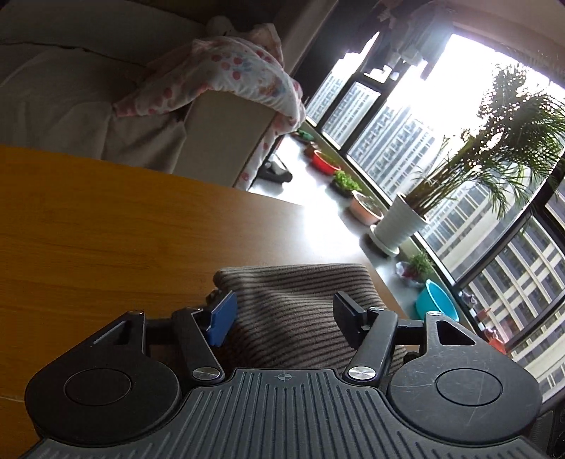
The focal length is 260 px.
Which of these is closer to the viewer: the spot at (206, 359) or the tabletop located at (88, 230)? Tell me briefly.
Going with the spot at (206, 359).
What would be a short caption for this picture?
Gripper and striped fabric on a wooden table
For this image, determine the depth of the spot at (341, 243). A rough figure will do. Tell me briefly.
About 438 millimetres from the camera.
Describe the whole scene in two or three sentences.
A black two-sided gripper is at a dark, finely striped piece of fabric on a brown wooden table. Behind the table is a pale seat with a floral cloth draped over it. To the right, potted plants line a bright window that looks out on tall buildings.
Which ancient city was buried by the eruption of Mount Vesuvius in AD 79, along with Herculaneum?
Pompeii
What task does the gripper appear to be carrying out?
Handling or folding a cloth
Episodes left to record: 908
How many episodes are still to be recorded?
908 episodes
